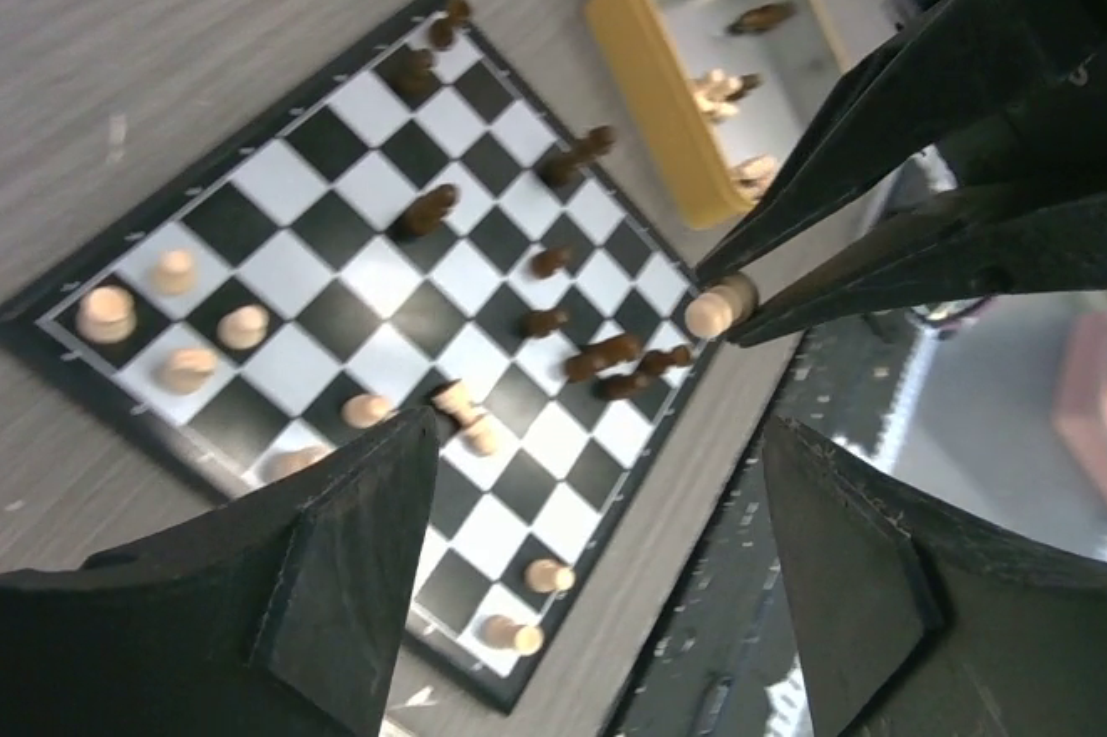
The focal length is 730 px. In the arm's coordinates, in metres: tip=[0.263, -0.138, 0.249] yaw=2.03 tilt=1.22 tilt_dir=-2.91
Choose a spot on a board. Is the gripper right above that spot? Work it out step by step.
Board: at (394, 310)
Where the gripper would land: (336, 491)
Gap right in the picture ≈ 0.017 m
Gap up in the picture ≈ 0.090 m
Picture right, in the arm's axes = (cos(yaw), sin(yaw)) = (cos(2.03), sin(2.03)) = (-0.443, 0.896)
Picture up, in the arm's axes = (-sin(yaw), cos(yaw)) = (-0.896, -0.443)
Move = gap right × picture right + gap up × picture up = 0.017 × (-0.443, 0.896) + 0.090 × (-0.896, -0.443) = (-0.088, -0.025) m
Goal = tip + move = (0.263, -0.138) + (-0.088, -0.025) = (0.175, -0.163) m
Distance to move = √((-0.088)² + (-0.025)²) = 0.091 m
Lined up (within 0.02 m)? 0.091 ≥ 0.02, so no
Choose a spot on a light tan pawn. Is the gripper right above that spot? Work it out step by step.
Light tan pawn: at (518, 637)
Where the gripper would land: (336, 491)
Gap right in the picture ≈ 0.081 m
Gap up in the picture ≈ -0.064 m
Picture right, in the arm's axes = (cos(yaw), sin(yaw)) = (cos(2.03), sin(2.03)) = (-0.443, 0.896)
Picture up, in the arm's axes = (-sin(yaw), cos(yaw)) = (-0.896, -0.443)
Move = gap right × picture right + gap up × picture up = 0.081 × (-0.443, 0.896) + (-0.064) × (-0.896, -0.443) = (0.021, 0.101) m
Goal = tip + move = (0.263, -0.138) + (0.021, 0.101) = (0.284, -0.037) m
Distance to move = √(0.021² + 0.101²) = 0.103 m
Lined up (within 0.02 m)? 0.103 ≥ 0.02, so no
